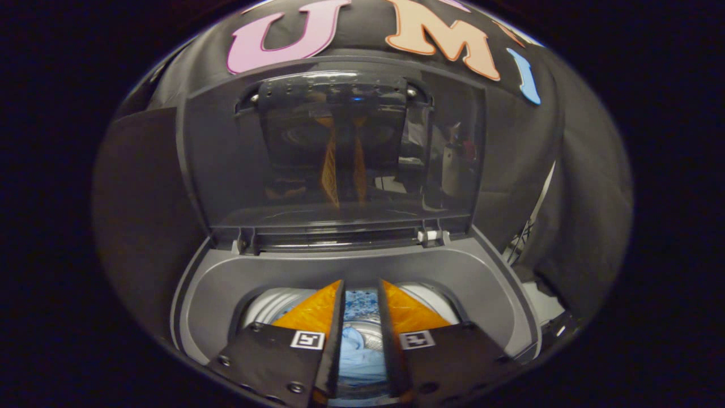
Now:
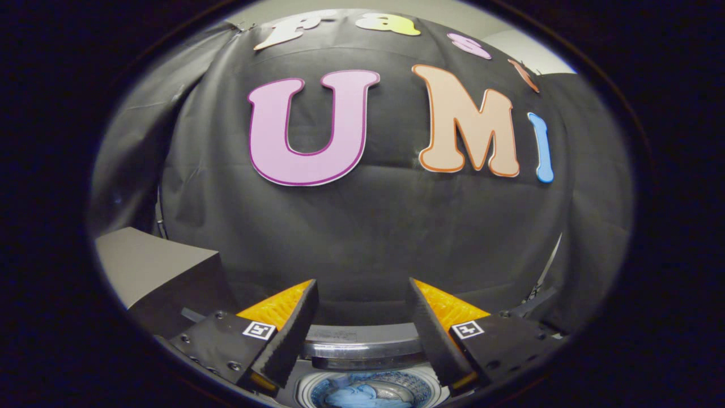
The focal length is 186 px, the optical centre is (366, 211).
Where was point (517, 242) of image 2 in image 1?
[501, 142]
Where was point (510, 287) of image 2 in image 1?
[496, 194]
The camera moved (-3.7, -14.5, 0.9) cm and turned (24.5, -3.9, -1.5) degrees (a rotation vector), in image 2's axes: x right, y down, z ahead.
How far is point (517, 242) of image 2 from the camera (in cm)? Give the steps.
Same point in image 1: (501, 142)
Lens distortion: too large to triangulate
Depth by eye ≈ 40.8 cm
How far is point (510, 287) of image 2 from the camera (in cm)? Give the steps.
Same point in image 1: (496, 194)
Lens distortion: too large to triangulate
Depth by eye ≈ 44.2 cm
